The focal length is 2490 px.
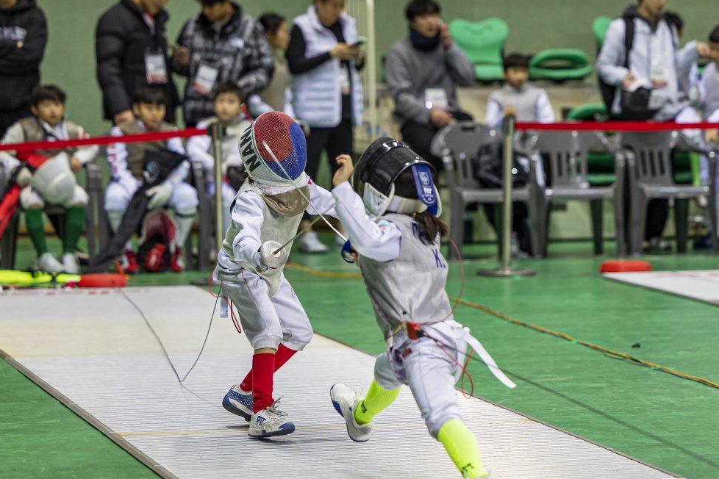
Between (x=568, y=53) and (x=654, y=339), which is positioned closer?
(x=654, y=339)

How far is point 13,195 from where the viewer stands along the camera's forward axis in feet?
57.2

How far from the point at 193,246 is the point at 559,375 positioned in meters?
13.7

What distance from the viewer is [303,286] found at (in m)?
16.6

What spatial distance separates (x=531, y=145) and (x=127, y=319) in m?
7.31

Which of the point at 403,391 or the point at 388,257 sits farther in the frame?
the point at 403,391

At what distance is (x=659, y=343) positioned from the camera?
39.8 ft

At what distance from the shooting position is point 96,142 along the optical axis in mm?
17126

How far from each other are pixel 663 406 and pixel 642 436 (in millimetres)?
978

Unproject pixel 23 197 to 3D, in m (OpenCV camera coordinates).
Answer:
(-2.38, -0.30, 17.70)

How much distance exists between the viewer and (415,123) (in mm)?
20869

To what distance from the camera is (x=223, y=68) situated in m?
19.3

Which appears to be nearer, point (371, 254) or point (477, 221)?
point (371, 254)

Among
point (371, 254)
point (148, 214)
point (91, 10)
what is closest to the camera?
point (371, 254)

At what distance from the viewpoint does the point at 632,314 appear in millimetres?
14096

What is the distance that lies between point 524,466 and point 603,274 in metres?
10.3

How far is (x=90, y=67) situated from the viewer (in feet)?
85.5

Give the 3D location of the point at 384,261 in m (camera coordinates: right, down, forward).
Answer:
(0.07, 0.07, 7.39)

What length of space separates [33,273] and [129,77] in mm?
2561

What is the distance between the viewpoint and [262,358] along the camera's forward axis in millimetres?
8544

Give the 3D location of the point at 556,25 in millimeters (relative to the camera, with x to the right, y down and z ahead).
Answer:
(2144, -2328, 27051)

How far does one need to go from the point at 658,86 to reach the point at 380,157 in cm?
1383

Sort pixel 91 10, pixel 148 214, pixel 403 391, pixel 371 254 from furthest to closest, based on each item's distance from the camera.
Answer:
pixel 91 10
pixel 148 214
pixel 403 391
pixel 371 254
